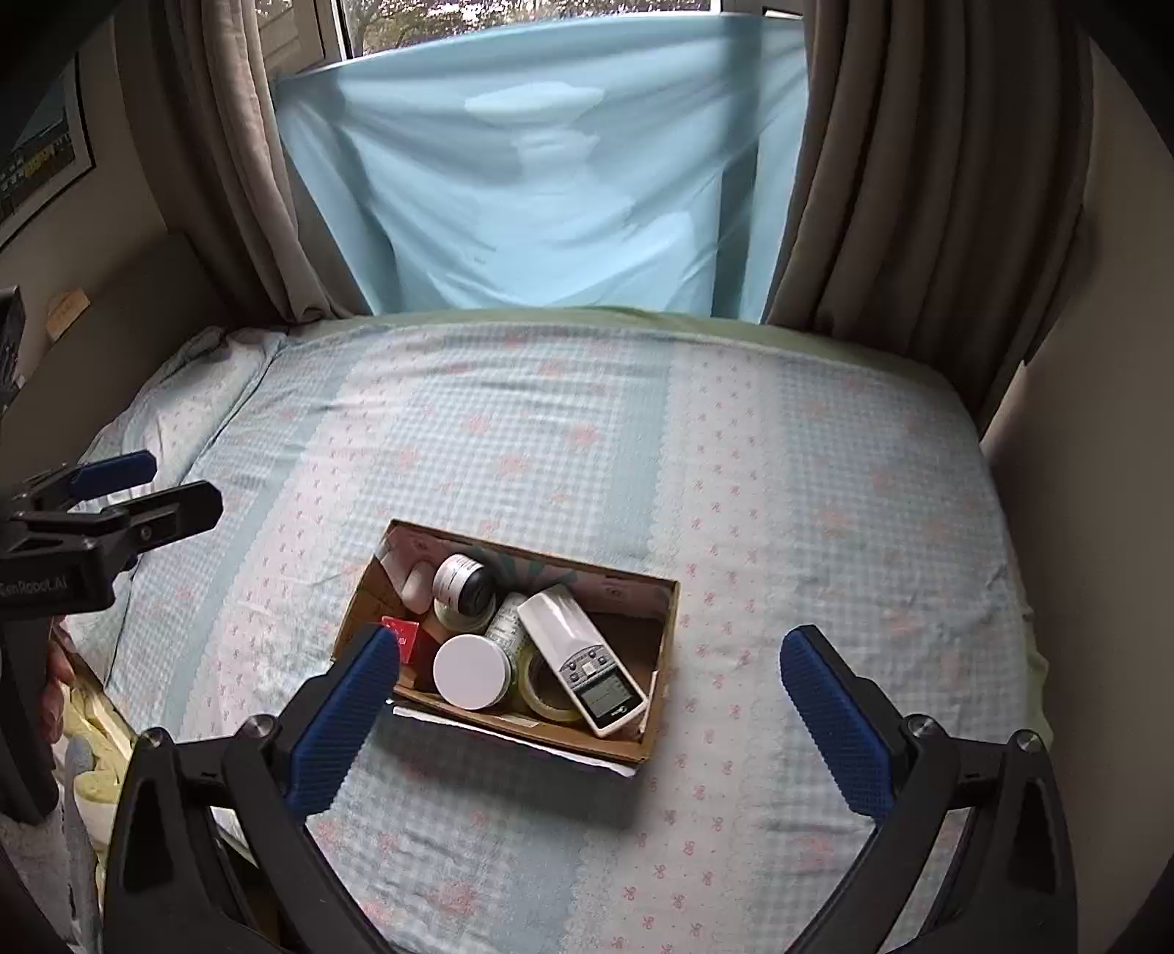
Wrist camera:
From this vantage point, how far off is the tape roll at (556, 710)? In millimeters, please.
about 389 mm

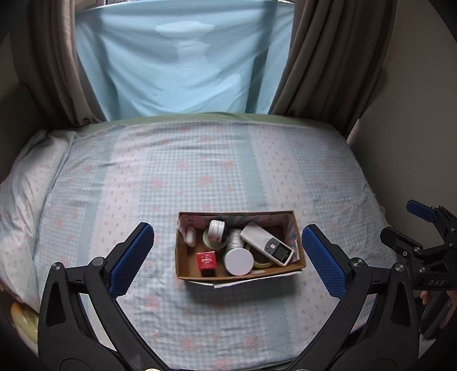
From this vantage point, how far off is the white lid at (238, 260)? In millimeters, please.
about 395 mm

